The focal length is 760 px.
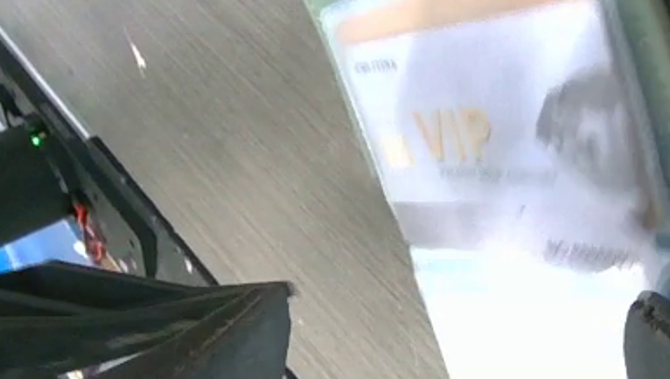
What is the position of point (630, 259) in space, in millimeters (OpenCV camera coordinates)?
(56, 13, 136)

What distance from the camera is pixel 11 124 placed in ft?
1.696

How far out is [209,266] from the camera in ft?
1.251

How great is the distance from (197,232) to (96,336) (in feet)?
0.677

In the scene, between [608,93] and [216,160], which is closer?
[608,93]

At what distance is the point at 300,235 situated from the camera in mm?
279

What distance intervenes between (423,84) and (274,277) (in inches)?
6.71

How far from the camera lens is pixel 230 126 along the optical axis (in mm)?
287

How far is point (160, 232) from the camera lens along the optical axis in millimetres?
417

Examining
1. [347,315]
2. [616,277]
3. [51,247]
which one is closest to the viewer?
[616,277]

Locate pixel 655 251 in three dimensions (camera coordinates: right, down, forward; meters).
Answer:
(0.059, 0.011, 0.130)

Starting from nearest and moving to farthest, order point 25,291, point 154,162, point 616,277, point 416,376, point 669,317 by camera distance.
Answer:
point 669,317 → point 616,277 → point 25,291 → point 416,376 → point 154,162

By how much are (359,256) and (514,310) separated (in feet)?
0.273

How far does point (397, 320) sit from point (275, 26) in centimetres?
10.0

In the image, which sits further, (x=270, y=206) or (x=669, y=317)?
(x=270, y=206)

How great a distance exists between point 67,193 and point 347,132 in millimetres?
298

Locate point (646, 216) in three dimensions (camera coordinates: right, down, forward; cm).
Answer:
(5.6, 0.5, 12.8)

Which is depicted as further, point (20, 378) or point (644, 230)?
point (20, 378)

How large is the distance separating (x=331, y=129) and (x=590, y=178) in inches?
4.13

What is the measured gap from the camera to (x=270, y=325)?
0.142 meters

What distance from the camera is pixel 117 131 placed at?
405mm

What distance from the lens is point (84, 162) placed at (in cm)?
45.2

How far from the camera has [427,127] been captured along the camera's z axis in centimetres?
17.1
